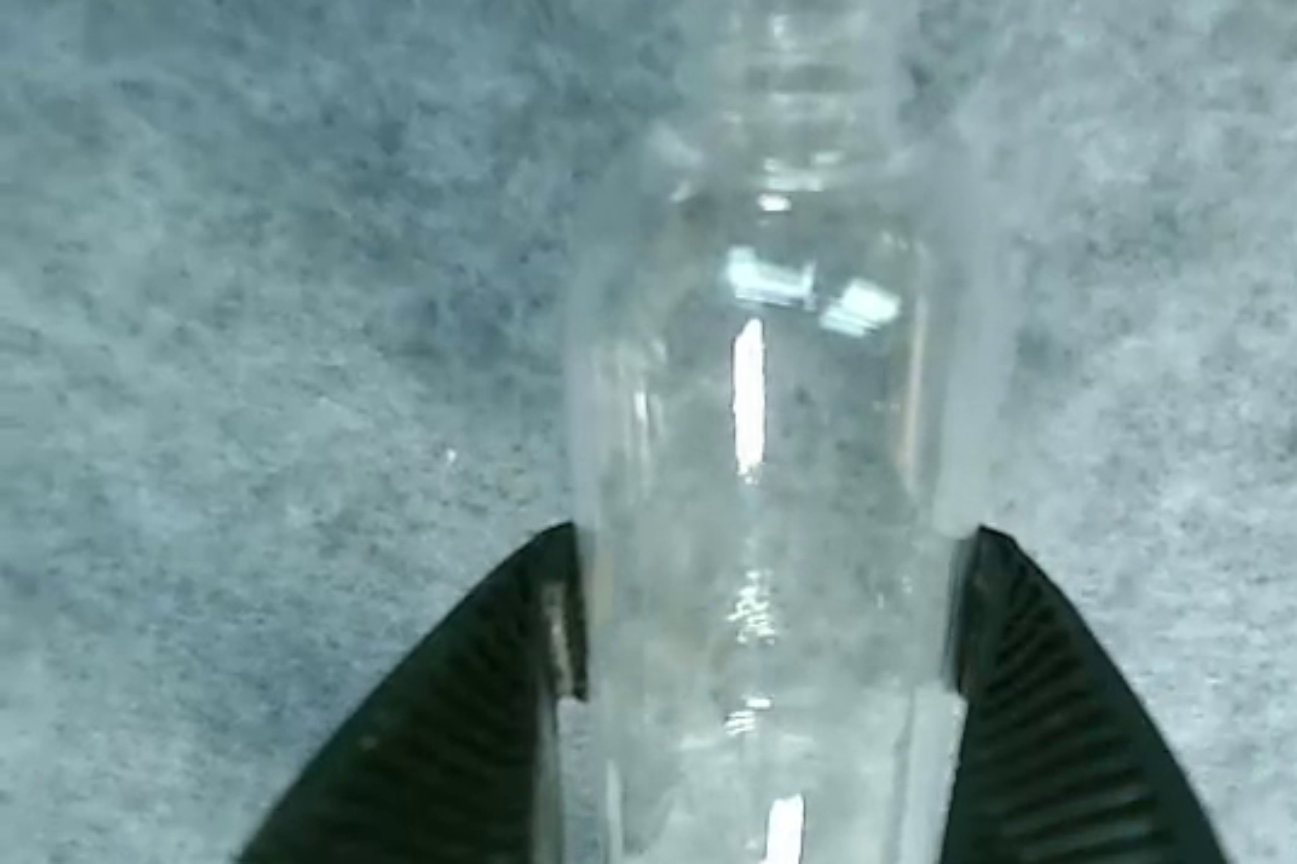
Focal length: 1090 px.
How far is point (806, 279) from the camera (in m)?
0.113
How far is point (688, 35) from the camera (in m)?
0.107
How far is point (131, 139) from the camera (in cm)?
11.9
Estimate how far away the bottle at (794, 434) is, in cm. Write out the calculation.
Actual size ≈ 4.4 cm
Edge pixels: (573, 444), (952, 428)
Apparent size = sqrt((952 - 573)^2 + (444 - 428)^2) = 379 px
Depth = focal length * actual size / apparent size = 1090 * 4.4 / 379 = 12.7 cm
